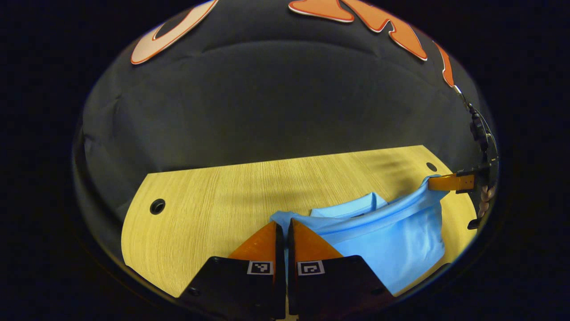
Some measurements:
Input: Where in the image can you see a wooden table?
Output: [213, 200]
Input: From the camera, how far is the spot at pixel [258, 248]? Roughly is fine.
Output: The distance between the lens and the spot at pixel [258, 248] is 3 inches.
